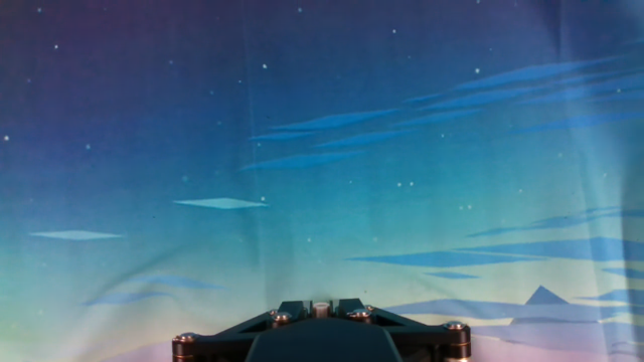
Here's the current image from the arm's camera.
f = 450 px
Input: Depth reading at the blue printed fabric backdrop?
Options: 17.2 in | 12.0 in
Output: 12.0 in
